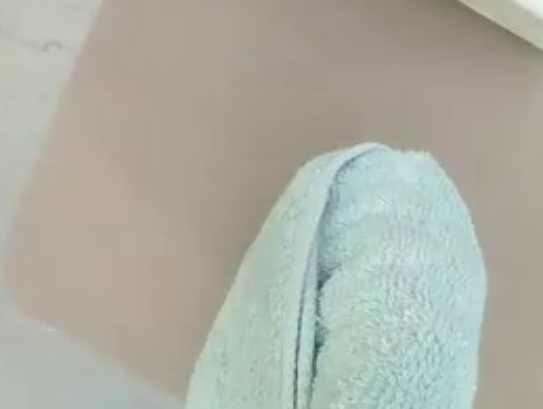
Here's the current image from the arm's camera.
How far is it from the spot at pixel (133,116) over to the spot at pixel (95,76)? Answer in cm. I'd say 4.4 cm.
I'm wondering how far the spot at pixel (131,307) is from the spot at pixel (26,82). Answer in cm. Just about 104.9 cm.
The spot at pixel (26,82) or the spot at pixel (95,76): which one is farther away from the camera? The spot at pixel (26,82), by depth.
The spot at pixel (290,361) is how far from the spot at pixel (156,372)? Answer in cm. Looks like 48.3 cm.
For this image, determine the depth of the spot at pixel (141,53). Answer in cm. The depth is 56.2 cm.
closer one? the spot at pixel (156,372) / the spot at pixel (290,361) It looks like the spot at pixel (290,361) is nearer.
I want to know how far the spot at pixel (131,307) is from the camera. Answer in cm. The depth is 60.7 cm.
